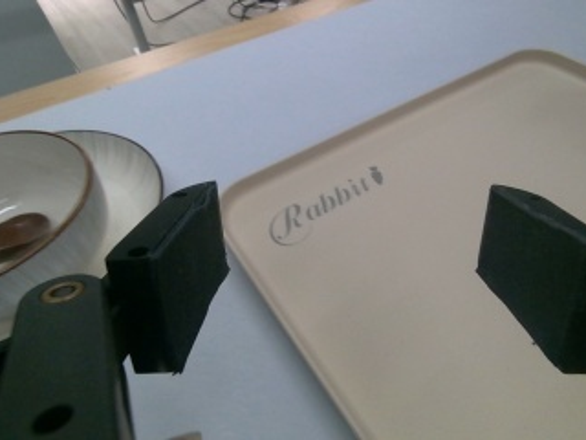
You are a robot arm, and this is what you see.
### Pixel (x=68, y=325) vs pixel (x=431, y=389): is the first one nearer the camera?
yes

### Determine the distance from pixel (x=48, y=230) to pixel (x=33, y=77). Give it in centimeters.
162 cm

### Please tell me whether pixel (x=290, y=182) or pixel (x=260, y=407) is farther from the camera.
pixel (x=290, y=182)

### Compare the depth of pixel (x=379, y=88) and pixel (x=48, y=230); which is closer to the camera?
pixel (x=48, y=230)

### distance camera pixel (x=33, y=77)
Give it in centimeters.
155 cm

